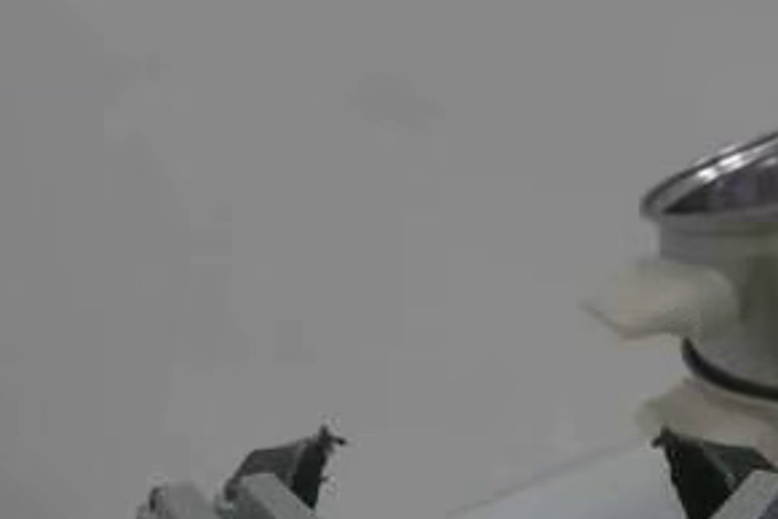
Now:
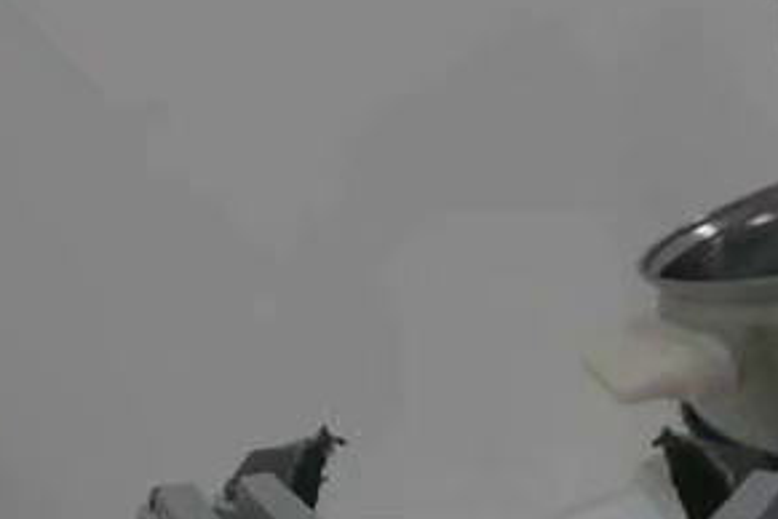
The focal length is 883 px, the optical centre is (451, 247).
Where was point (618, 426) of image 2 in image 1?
[620, 375]
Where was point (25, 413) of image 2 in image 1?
[23, 368]
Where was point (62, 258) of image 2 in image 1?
[58, 211]
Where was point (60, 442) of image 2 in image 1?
[59, 397]
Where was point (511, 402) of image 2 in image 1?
[511, 356]
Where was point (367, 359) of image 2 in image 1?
[366, 313]
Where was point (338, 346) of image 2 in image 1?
[336, 300]
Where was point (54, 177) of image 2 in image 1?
[48, 130]
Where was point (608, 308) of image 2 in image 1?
[608, 262]
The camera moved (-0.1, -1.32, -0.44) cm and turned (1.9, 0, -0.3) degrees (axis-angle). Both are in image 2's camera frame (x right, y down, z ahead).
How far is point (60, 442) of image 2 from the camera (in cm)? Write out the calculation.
Same point in image 1: (59, 397)
Lens distortion: small
Corrected for the turn = (59, 397) rotated by (-1.9, 0, 0.3) degrees = (56, 425)
Shift in y = 425 - 442 = -17 px
Pixels from centre = 425 - 247 = 178 px
Depth = (focal length × move down - pixels from centre × move ahead) / shift = (883 × (-1.32) - 178 × (-0.44)) / (-17) = (-1165.56 - (-78.32)) / (-17) = -1087.24 / (-17) = 64.0 cm
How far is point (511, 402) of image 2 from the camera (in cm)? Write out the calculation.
Same point in image 1: (511, 356)
Lens distortion: small
Corrected for the turn = (511, 356) rotated by (-1.9, 0, 0.3) degrees = (511, 386)
Shift in y = 386 - 402 = -16 px
Pixels from centre = 386 - 247 = 139 px
Depth = (focal length × move down - pixels from centre × move ahead) / shift = (883 × (-1.32) - 139 × (-0.44)) / (-16) = (-1165.56 - (-61.16)) / (-16) = -1104.4 / (-16) = 69.0 cm
